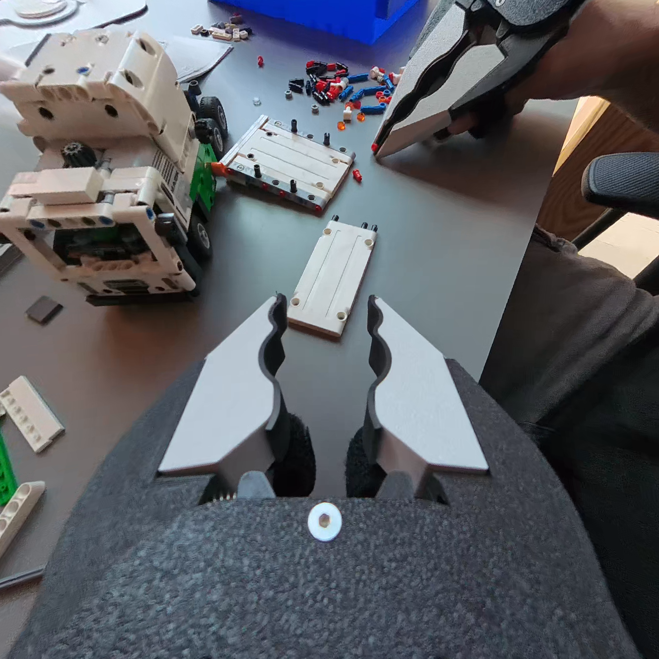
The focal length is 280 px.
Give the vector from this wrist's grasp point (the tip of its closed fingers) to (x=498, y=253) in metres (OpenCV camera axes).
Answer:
(0.127, -0.043, 0.056)

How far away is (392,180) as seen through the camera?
0.241 meters

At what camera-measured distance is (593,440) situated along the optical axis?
0.670ft

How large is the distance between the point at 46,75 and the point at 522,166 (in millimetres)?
329

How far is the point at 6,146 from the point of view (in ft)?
0.796

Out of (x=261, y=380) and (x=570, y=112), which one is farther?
(x=570, y=112)

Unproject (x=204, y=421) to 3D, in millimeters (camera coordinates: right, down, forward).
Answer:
(-33, 24, 72)

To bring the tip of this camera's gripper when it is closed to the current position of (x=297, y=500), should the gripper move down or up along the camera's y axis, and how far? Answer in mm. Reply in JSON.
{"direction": "down", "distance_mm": 47}

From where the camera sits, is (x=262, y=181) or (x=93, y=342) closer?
(x=93, y=342)

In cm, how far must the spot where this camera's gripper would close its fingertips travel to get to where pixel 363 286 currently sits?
5.4

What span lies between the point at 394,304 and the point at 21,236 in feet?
0.675

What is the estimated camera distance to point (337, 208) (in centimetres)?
22.8

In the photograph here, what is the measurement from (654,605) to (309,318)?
0.237 metres

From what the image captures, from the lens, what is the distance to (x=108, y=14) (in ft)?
1.195

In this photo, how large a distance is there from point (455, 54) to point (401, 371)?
0.854ft

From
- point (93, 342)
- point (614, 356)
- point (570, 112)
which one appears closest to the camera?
point (93, 342)

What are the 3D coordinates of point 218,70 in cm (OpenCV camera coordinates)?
(-12.6, -29.6, 31.6)

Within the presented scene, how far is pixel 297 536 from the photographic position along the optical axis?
0.157ft

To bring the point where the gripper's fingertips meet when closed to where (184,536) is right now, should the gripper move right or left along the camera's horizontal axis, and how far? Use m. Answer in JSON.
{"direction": "left", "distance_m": 0.025}

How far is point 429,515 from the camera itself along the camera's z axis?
5.1 cm

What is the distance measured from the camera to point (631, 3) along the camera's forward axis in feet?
0.622

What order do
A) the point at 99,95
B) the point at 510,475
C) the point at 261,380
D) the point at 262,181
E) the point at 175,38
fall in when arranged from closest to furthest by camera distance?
1. the point at 510,475
2. the point at 261,380
3. the point at 99,95
4. the point at 262,181
5. the point at 175,38

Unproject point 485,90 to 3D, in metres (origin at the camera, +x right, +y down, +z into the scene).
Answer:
(0.108, -0.166, 0.192)

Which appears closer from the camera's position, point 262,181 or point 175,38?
point 262,181

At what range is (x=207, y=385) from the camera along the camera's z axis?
0.083 m

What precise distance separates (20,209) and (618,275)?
1.684 ft

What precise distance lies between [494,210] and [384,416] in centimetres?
22.8
